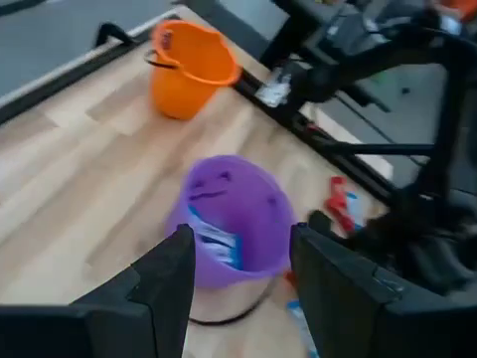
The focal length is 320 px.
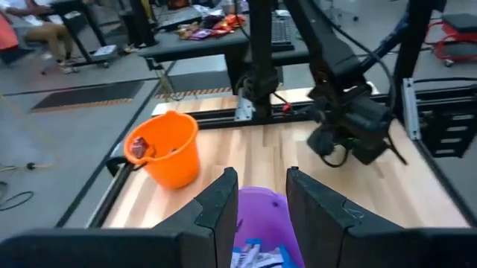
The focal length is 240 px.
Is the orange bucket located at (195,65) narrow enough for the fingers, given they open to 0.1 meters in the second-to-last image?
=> Nope.
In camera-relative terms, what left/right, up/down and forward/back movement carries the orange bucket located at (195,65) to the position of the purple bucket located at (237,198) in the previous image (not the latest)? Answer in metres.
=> right: 0.077 / down: 0.271 / back: 0.142
